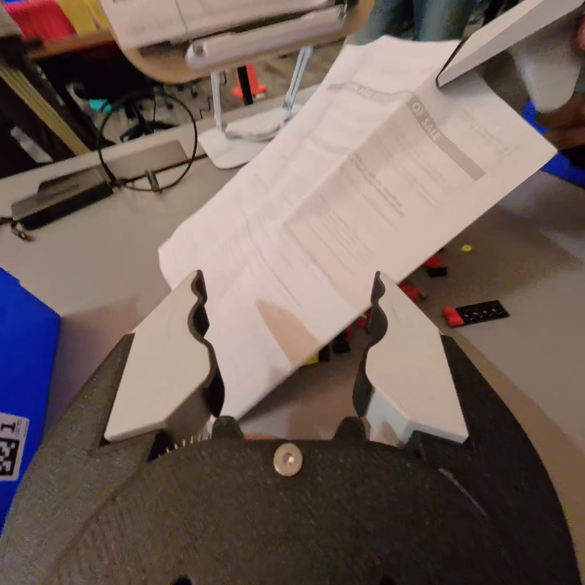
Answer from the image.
**How much distance separates the camera from point (233, 335) in centimeters? Number only.**
18.5

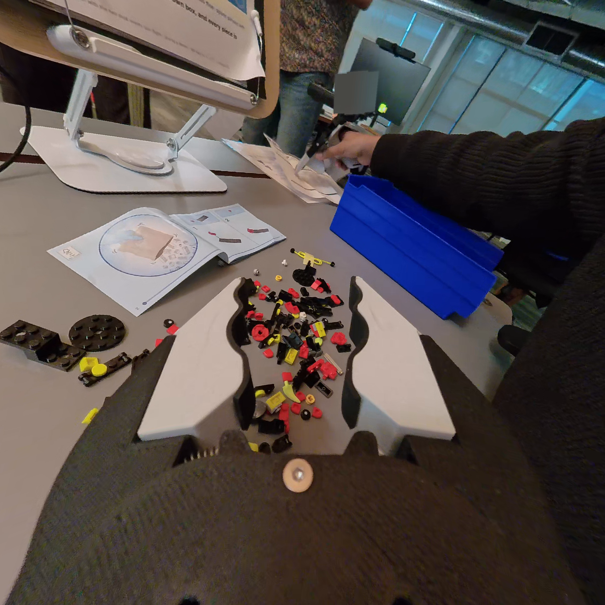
**How much distance separates the camera from point (405, 90) in centimeters? Number only.**
493.1

